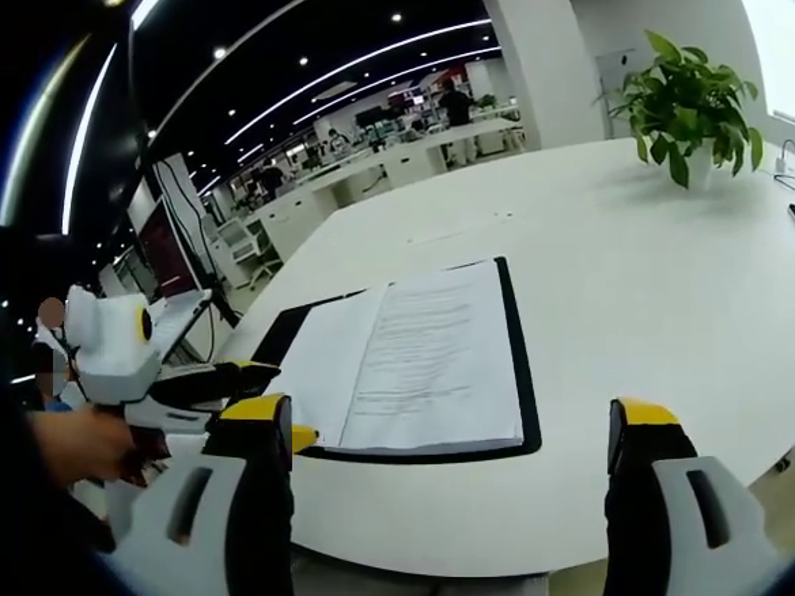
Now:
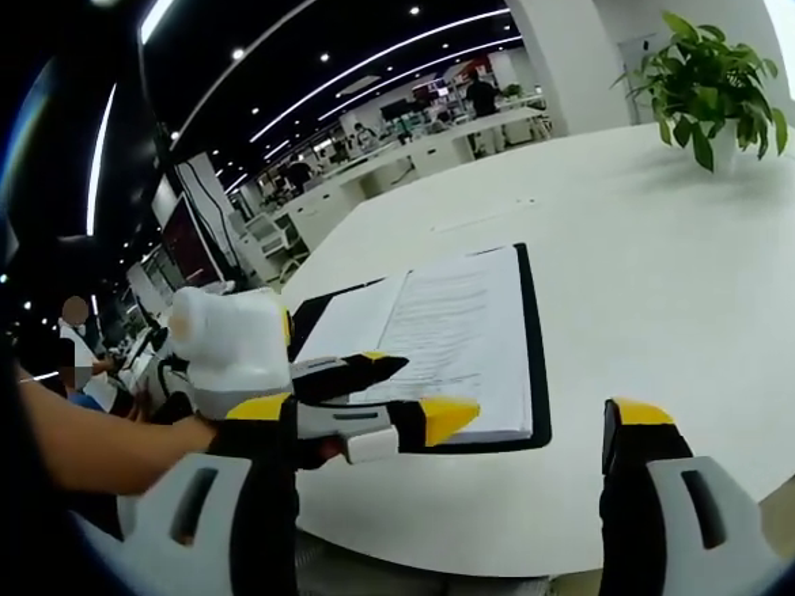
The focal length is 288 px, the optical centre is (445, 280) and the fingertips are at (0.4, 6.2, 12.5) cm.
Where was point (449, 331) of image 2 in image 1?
[434, 345]
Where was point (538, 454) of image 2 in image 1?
[528, 460]
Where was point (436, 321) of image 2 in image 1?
[421, 334]
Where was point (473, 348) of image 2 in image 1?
[460, 361]
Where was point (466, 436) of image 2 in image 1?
[458, 445]
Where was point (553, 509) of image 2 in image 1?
[548, 510]
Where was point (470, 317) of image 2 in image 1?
[455, 330]
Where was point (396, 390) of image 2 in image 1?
[385, 403]
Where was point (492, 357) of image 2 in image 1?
[480, 370]
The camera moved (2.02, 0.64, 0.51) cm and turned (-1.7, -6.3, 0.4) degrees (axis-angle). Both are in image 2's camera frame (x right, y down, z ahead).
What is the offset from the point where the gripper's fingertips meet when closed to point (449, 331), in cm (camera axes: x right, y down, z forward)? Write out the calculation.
Match in image 1: (434, 345)
Lens distortion: small
Without the rotation = (434, 345) rotated by (1.7, 6.3, -0.4) degrees = (466, 336)
Shift in x = 466 - 449 = 17 px
Pixels from centre = 466 - 445 = 21 px
Depth = (focal length × move right - pixels from centre × move ahead) / shift = (288 × 2.02 - 21 × 0.51) / 17 = (581.76 - 10.71) / 17 = 571.05 / 17 = 33.6 cm
Right of the camera ≈ 0.5 cm
Down from the camera ≈ 6.1 cm
From the fingertips = (right, down, depth) - fingertips = (0.5, 6.1, 33.6) - (0.4, 6.2, 12.5) = (0.1, -0.1, 21.1) cm
Between the fingers? no
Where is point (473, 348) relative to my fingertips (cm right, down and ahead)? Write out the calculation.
Match in image 1: (460, 361)
Lens distortion: small
Without the rotation = (460, 361) rotated by (1.7, 6.3, -0.4) degrees = (492, 353)
Shift in x = 492 - 473 = 19 px
Pixels from centre = 492 - 445 = 47 px
Depth = (focal length × move right - pixels from centre × move ahead) / shift = (288 × 2.02 - 47 × 0.51) / 19 = (581.76 - 23.97) / 19 = 557.79 / 19 = 29.4 cm
Right of the camera ≈ 3.0 cm
Down from the camera ≈ 7.1 cm
From the fingertips = (right, down, depth) - fingertips = (3.0, 7.1, 29.4) - (0.4, 6.2, 12.5) = (2.6, 0.9, 16.9) cm
Between the fingers? no
